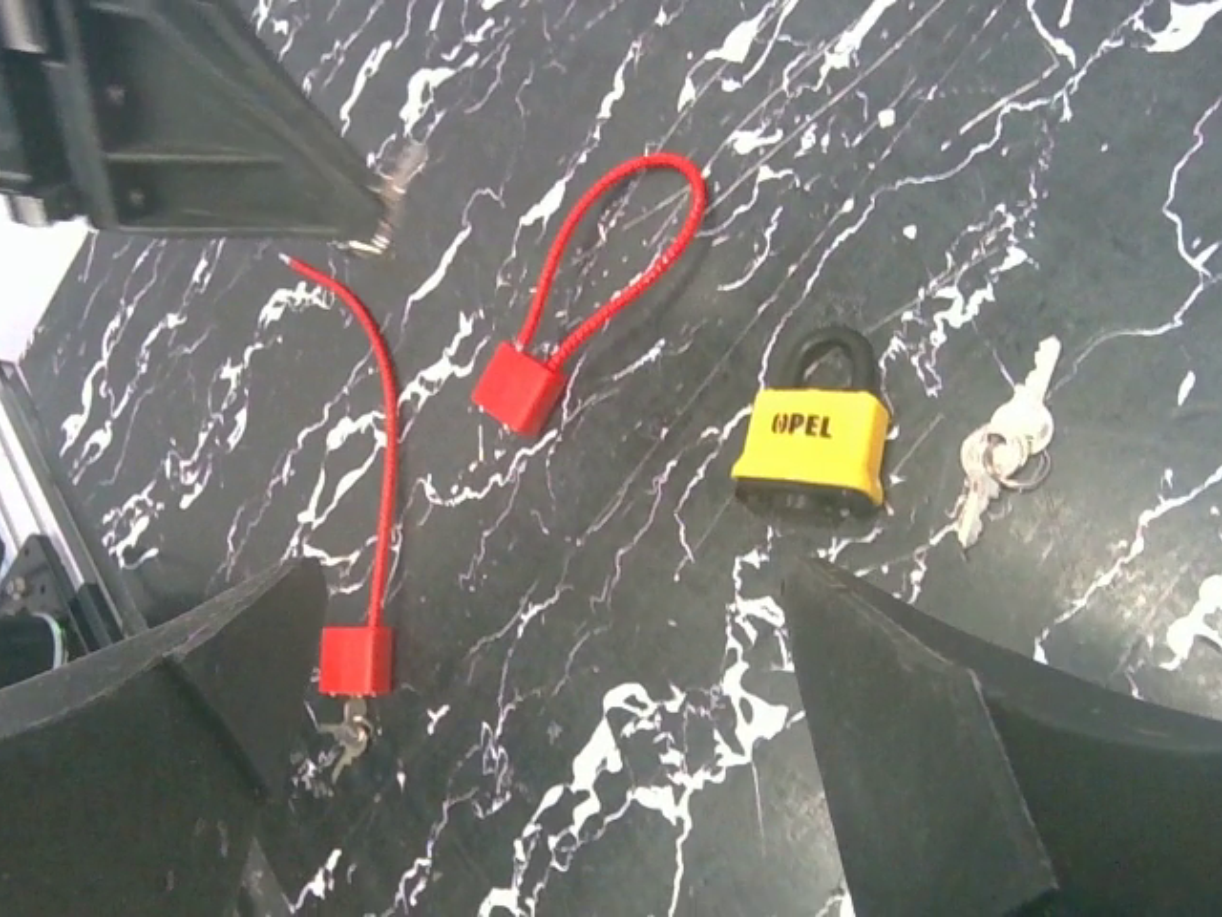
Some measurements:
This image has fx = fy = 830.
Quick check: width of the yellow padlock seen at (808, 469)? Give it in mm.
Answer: 44 mm
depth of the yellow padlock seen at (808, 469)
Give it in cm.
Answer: 27.5 cm
